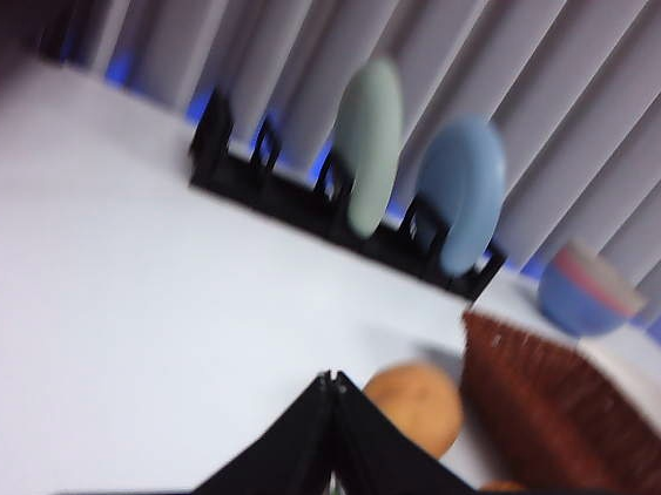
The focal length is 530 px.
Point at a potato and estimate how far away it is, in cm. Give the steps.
Position in the image: (417, 405)
Edge pixels: (388, 367), (457, 436)
Span in the image = √((457 − 388)² + (436 − 367)²) = 98 px
True span ≈ 5.9 cm
Distance from the camera = focal length × true span ÷ span in the image = 530 × 5.9 ÷ 98 = 31.9 cm
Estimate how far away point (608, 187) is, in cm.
97.4
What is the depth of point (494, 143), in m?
0.613
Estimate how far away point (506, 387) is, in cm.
41.7
